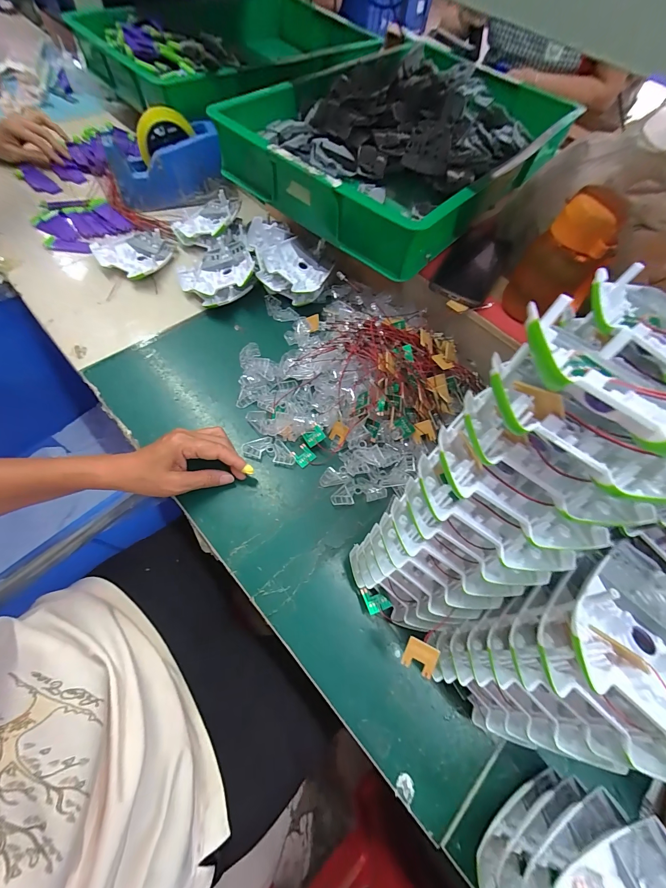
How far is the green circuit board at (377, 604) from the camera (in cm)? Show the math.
Edges: (362, 602), (390, 602)
Physical size ≈ 2.8 cm
Size in the image = 390 - 362 = 28 px
Focal length ≈ 330 px
Depth = focal length × physical size / size in the image = 330 × 2.8 / 28 = 33.0 cm
